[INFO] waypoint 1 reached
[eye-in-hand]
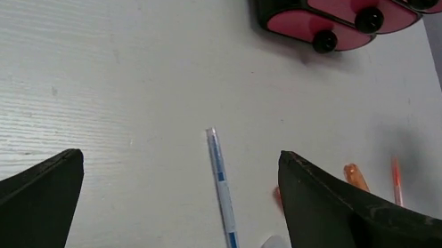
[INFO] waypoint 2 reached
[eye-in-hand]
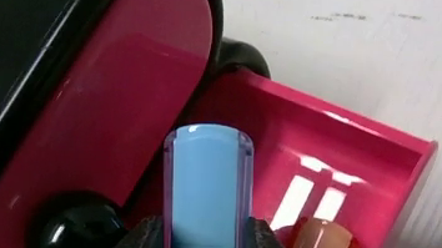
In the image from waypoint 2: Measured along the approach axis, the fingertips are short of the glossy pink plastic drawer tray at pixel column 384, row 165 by 45 mm.
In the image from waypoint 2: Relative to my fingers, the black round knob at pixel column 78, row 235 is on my left.
